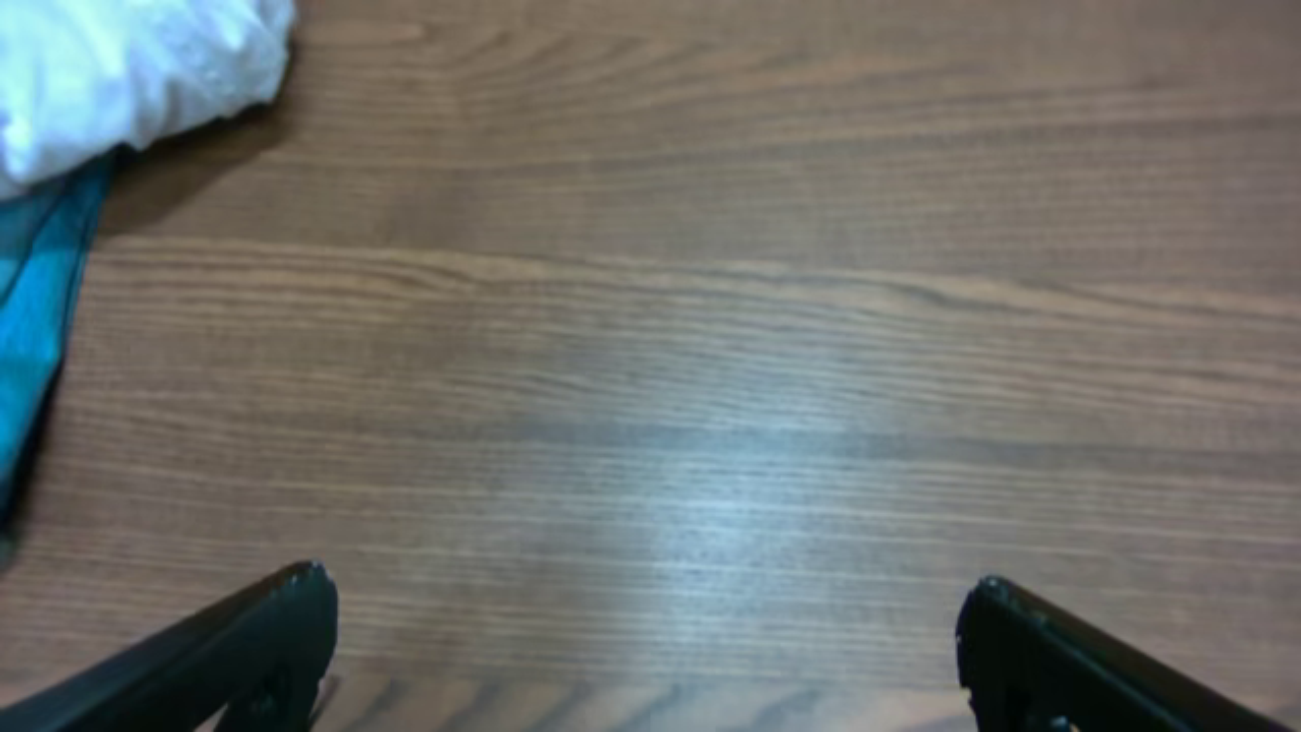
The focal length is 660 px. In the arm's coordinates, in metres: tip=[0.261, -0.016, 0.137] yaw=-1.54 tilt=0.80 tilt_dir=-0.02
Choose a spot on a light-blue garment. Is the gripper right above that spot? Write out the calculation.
Light-blue garment: at (51, 216)
Where the gripper would land: (623, 600)
Error right in the image ≈ -0.223 m
Error up in the image ≈ 0.135 m
Image right, in the arm's axes = (cos(yaw), sin(yaw)) = (cos(-1.54), sin(-1.54)) = (0.031, -1.000)
Image up, in the arm's axes = (-sin(yaw), cos(yaw)) = (1.000, 0.031)
Move = error right × image right + error up × image up = -0.223 × (0.031, -1.000) + 0.135 × (1.000, 0.031) = (0.128, 0.227) m
Goal = tip + move = (0.261, -0.016) + (0.128, 0.227) = (0.389, 0.211) m
Length of the move = √(0.128² + 0.227²) = 0.261 m
Lined up (within 0.02 m)? 0.261 ≥ 0.02, so no
